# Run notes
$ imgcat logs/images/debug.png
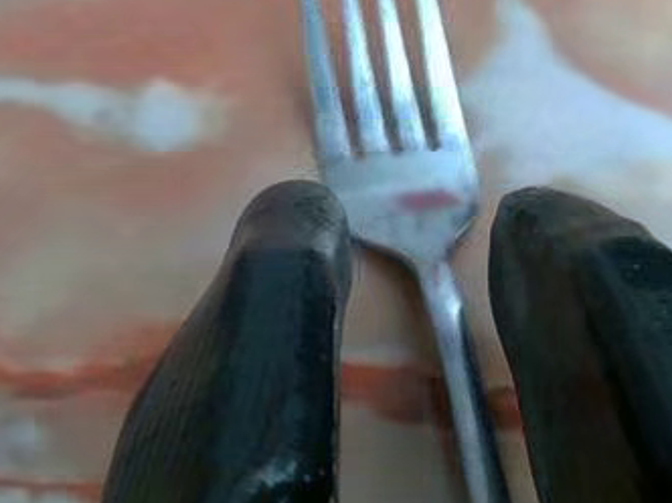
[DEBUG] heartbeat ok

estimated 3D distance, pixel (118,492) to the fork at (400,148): 81 mm.
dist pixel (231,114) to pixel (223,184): 15 mm.
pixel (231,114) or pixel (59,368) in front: Pixel (59,368).
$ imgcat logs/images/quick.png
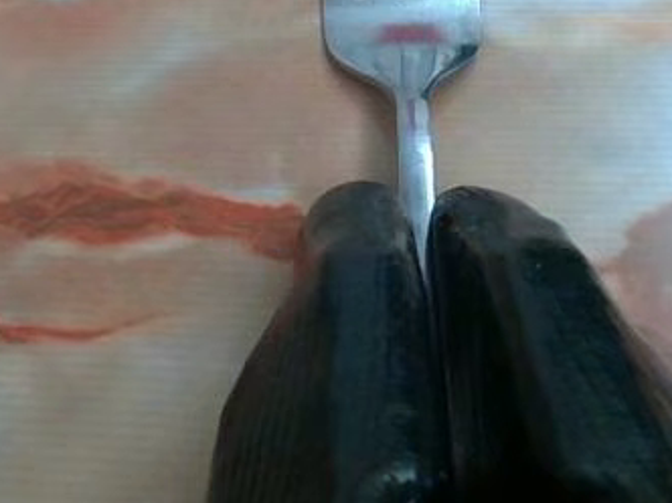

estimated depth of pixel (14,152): 117 mm.
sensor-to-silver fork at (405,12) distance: 134 mm.
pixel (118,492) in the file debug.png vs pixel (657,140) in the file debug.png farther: Pixel (657,140) in the file debug.png.
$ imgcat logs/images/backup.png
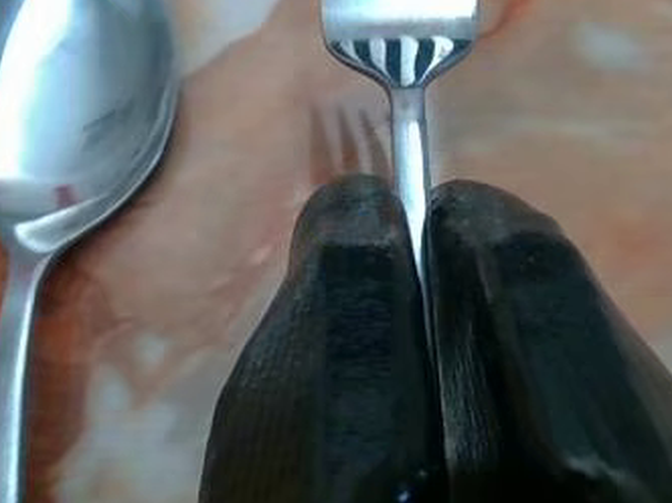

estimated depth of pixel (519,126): 145 mm.
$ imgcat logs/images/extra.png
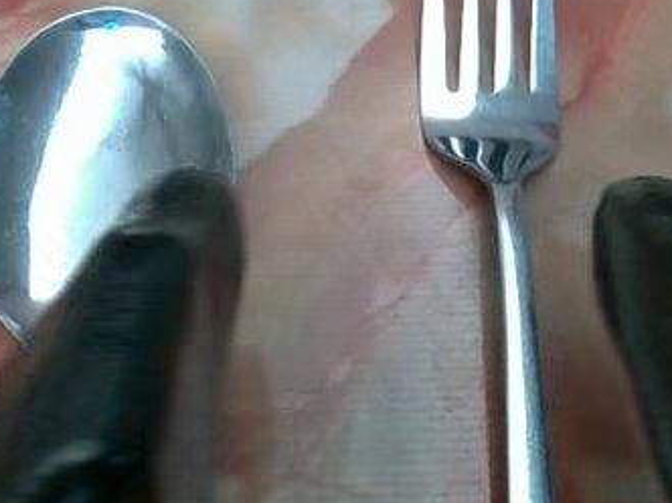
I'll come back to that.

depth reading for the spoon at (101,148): 116 mm.
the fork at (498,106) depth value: 139 mm.
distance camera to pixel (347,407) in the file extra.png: 112 mm.
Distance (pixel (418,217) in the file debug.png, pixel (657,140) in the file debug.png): 42 mm.
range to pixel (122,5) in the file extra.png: 163 mm.
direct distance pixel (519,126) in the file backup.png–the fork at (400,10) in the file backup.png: 29 mm.
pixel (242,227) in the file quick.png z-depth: 109 mm.
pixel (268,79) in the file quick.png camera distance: 123 mm.
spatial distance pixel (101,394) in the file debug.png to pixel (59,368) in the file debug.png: 8 mm.
